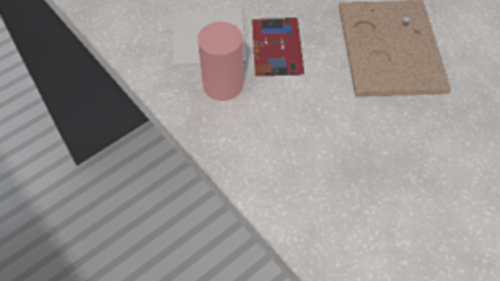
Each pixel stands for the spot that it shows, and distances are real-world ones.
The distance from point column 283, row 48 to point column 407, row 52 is 5.3 in.
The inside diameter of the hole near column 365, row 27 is 0.9 in.
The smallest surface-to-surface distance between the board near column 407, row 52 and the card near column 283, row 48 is 1.9 in.
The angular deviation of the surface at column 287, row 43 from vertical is 90 deg.
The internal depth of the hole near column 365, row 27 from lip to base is 0.2 in.
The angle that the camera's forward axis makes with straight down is 32 deg.
